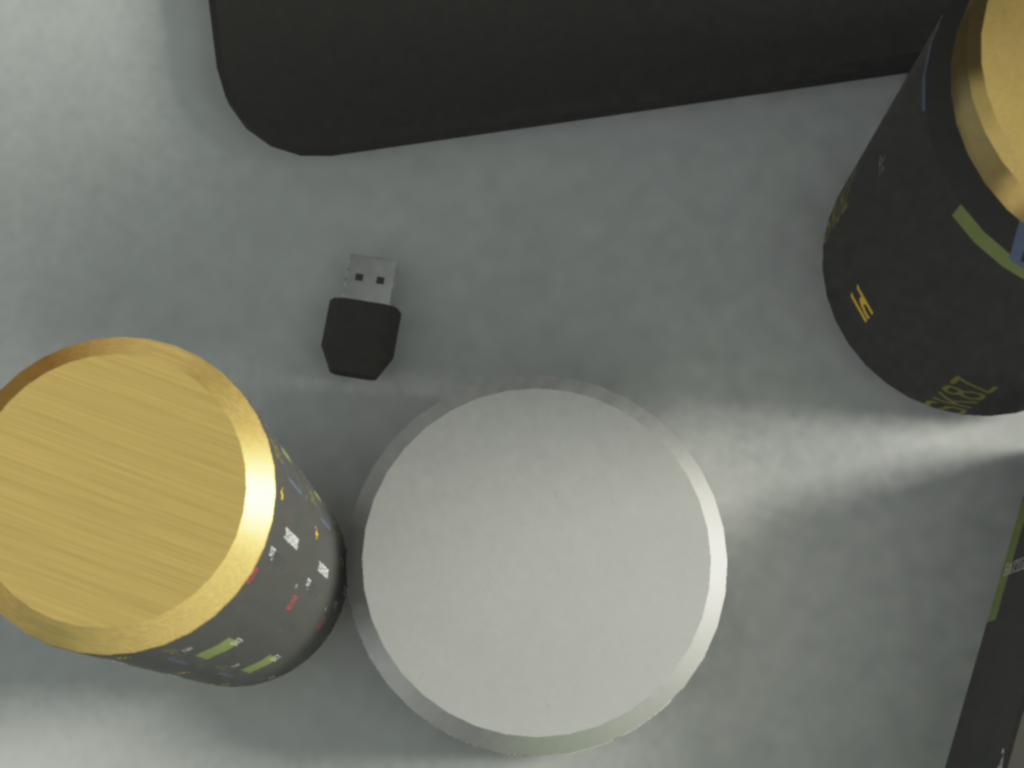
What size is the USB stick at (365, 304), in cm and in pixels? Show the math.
Physical size ≈ 3.1 cm
Edges: (352, 377), (374, 257)
Size in pixels = √((374 - 352)² + (377 - 257)²) = 122 px
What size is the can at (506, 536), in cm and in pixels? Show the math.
Physical size ≈ 8.4 cm
Edges: (401, 431), (670, 699)
Size in pixels = √((670 - 401)² + (699 - 431)²) = 380 px
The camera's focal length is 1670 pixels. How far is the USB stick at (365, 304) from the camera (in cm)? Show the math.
Depth = focal length · physical size / size in pixels = 1670 · 3.1 / 122 = 42.4 cm
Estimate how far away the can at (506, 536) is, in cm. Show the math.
Depth = focal length · physical size / size in pixels = 1670 · 8.4 / 380 = 36.9 cm
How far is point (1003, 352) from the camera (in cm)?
34.9
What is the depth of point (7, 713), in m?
0.396
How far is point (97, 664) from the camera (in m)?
0.398
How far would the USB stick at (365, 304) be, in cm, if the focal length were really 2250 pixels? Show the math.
Depth = focal length · physical size / size in pixels = 2250 · 3.1 / 122 = 57.2 cm
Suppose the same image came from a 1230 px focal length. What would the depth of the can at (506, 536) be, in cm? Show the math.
Depth = focal length · physical size / size in pixels = 1230 · 8.4 / 380 = 27.2 cm
